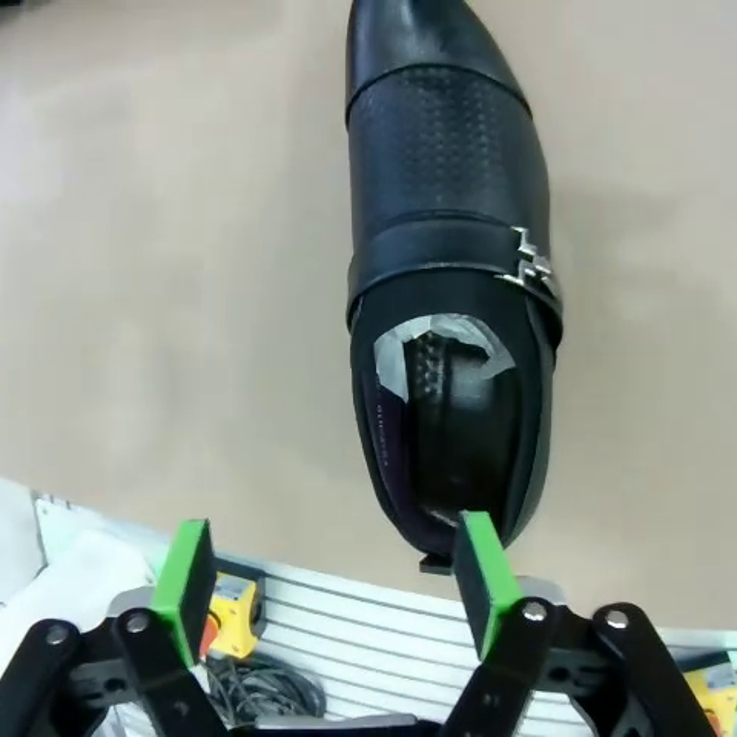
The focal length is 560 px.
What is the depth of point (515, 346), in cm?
18.6
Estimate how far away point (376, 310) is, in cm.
19.1
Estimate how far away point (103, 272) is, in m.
0.339
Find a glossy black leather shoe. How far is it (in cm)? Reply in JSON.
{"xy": [455, 313], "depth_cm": 17.9}
